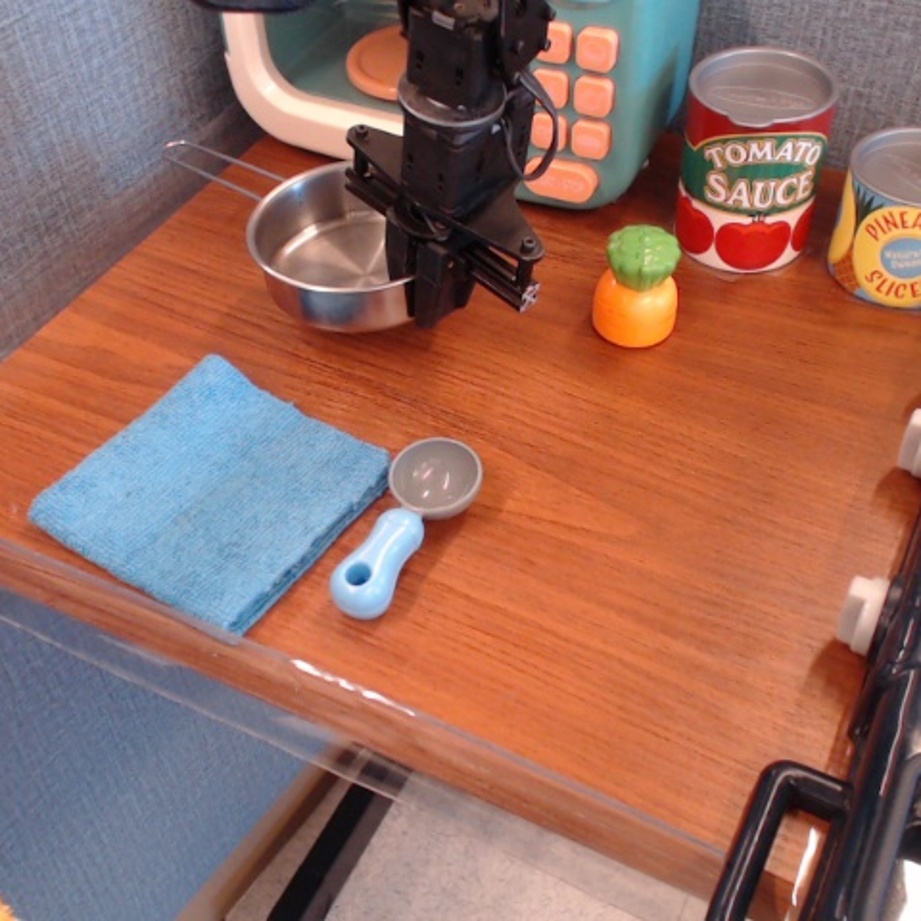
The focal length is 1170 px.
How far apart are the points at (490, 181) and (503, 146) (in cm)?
1.5
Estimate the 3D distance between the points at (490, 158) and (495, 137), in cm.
0.9
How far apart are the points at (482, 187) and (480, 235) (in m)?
0.022
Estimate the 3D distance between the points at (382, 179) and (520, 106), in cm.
7.4
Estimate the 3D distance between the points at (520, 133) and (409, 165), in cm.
4.6
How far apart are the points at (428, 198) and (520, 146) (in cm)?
4.3
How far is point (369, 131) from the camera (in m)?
0.478
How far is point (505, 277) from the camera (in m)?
0.461
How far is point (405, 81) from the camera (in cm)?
42.7
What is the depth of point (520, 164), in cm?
47.0
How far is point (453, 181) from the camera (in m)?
0.440
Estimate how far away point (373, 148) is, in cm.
47.2
